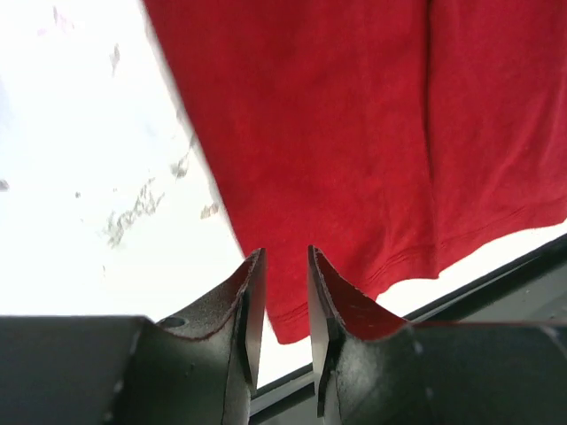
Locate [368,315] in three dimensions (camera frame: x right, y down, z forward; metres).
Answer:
(0.019, 0.024, 0.081)

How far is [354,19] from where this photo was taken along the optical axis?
0.526ft

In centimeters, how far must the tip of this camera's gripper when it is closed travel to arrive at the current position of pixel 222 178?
5.3

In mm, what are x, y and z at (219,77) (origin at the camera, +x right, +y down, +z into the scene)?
(-31, -61, 154)

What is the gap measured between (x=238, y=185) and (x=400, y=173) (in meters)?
0.095

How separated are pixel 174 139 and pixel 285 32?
7.0 cm

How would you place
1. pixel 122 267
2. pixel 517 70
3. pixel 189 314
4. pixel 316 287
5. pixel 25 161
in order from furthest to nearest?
pixel 517 70 > pixel 122 267 > pixel 25 161 > pixel 316 287 > pixel 189 314

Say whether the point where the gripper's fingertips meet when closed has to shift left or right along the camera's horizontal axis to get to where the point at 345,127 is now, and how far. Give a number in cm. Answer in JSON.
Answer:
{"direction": "right", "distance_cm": 3.2}

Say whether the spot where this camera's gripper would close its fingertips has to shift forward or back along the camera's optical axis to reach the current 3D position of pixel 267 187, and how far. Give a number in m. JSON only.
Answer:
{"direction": "forward", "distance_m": 0.032}

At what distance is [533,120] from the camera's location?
22.5cm

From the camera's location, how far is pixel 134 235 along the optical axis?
0.558 ft

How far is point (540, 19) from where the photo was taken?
0.197 m

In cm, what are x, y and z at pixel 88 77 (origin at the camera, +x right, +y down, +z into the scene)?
(-8.1, -5.5, 13.9)

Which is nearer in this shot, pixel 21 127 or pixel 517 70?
pixel 21 127

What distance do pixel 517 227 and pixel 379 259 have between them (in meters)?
0.122

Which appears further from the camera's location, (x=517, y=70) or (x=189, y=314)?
(x=517, y=70)

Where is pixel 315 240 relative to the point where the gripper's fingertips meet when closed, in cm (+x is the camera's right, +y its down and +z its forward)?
(1.8, -0.3, 5.5)

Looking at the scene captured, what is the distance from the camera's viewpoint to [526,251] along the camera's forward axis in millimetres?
291

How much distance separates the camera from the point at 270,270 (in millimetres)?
202

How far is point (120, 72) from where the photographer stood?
0.142 meters

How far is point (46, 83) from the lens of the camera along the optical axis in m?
0.135

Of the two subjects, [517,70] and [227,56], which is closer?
[227,56]

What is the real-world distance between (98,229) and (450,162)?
7.85 inches

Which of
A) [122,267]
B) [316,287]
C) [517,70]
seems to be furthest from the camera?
[517,70]

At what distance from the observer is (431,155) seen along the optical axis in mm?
206

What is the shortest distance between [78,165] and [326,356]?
13.1 cm

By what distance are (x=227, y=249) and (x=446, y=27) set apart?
163mm
